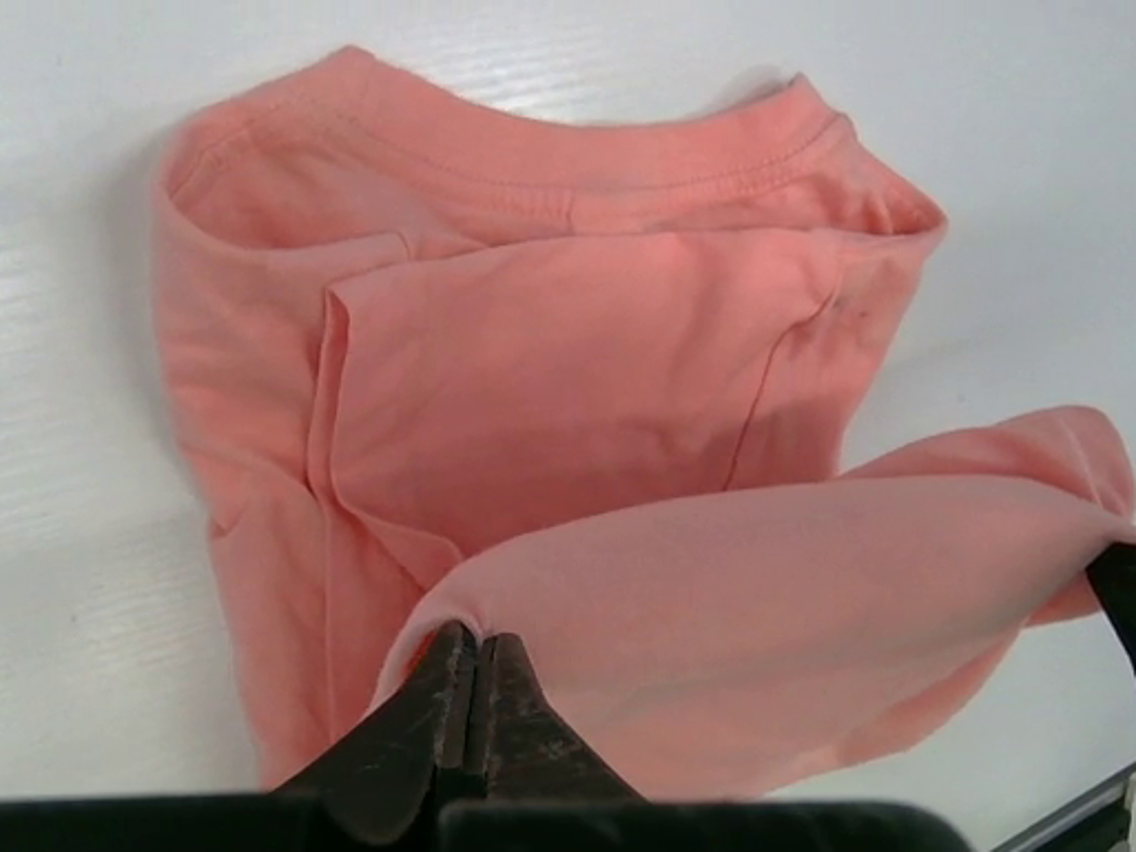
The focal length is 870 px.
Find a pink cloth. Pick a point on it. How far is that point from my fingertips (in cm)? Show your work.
Where the fingertips would meet: at (485, 638), depth ≈ 14.9 cm
Pink cloth: at (525, 377), depth ≈ 26.8 cm
Forward = object depth − fingertip depth = 26.8 − 14.9 = 11.9 cm
Right of the fingertips ≈ 0.8 cm
Down from the fingertips ≈ -6.8 cm
Total distance = √(forward² + right² + down²) = √(11.9² + 0.8² + (-6.8)²) = 13.7 cm
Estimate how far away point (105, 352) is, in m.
0.22
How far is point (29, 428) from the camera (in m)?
0.22
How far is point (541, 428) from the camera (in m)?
0.28
